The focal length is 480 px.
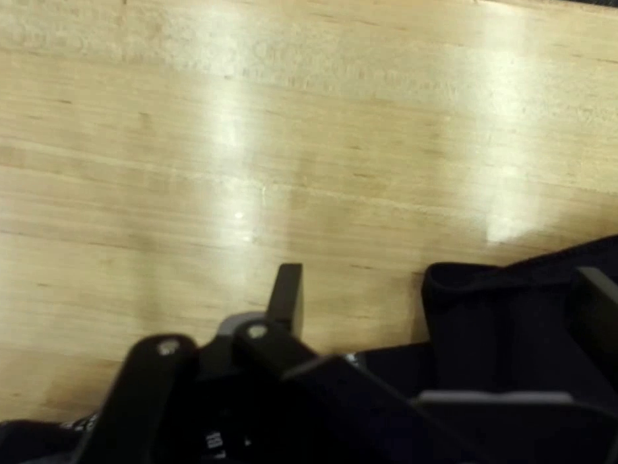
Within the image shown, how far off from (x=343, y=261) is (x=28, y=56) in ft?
0.522

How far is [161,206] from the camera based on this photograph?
21.8 centimetres

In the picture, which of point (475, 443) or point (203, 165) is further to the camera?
point (203, 165)

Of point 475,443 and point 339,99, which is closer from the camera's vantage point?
point 475,443

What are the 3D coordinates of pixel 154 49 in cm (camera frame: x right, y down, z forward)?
(-6.5, -7.7, 21.0)

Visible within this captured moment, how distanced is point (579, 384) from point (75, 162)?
0.233 meters

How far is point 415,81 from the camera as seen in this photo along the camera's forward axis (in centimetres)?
20.3

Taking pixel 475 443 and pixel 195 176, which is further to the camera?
pixel 195 176

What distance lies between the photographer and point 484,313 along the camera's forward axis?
0.207m

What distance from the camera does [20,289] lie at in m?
0.228

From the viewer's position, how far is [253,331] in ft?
0.378

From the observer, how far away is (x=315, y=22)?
204 millimetres

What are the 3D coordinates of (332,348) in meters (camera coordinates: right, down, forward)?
(0.011, 0.053, 0.221)

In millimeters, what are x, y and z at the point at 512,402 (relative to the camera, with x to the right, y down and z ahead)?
(39, 33, 91)

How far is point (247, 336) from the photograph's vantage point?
11.2cm

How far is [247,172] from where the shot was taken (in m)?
0.214

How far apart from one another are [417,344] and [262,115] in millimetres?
122

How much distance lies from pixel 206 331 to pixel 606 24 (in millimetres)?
219

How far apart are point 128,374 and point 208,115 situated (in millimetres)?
137

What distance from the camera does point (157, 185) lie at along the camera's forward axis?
21.7 cm
